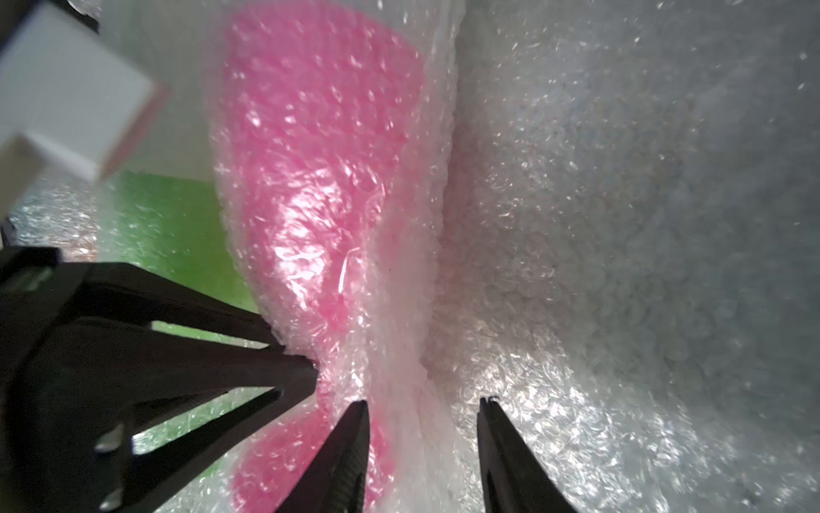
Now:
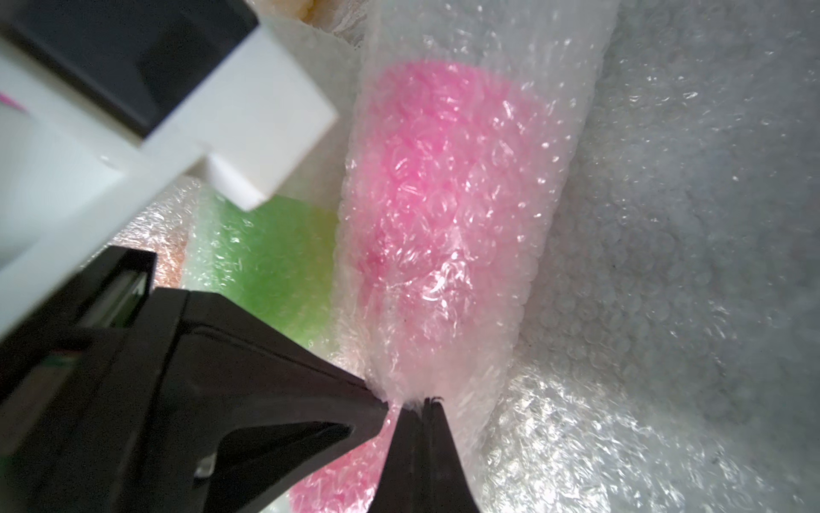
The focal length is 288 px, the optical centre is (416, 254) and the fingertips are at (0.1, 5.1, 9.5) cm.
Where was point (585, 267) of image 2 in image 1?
[492, 214]
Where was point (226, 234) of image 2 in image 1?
[124, 222]
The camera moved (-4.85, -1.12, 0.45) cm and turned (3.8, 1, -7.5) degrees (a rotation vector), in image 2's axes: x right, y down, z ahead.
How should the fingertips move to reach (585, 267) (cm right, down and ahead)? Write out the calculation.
Same point in image 1: (492, 214)
Lens distortion: small
Corrected for the turn = (492, 214) rotated by (-3.8, -1, 7.5) degrees = (490, 243)
Disparity in x = 490 - 585 = -95 px
Pixels from centre = 490 - 416 = 74 px
Depth = (focal length * move right - pixels from centre * move ahead) / disparity = (288 * (-4.85) - 74 * 0.45) / (-95) = (-1396.8 - 33.3) / (-95) = -1430.1 / (-95) = 15.1 cm
Right of the camera = (x - centre x) * depth / focal length = (585 - 416) * 15.1 / 288 = 8.9 cm
Down from the camera = (y - centre y) * depth / focal length = (267 - 254) * 15.1 / 288 = 0.7 cm
From the fingertips = (right, down, depth) - fingertips = (8.9, 0.7, 15.1) - (0.1, 5.1, 9.5) = (8.8, -4.4, 5.6) cm
Would closing now pinch that exact spot? no
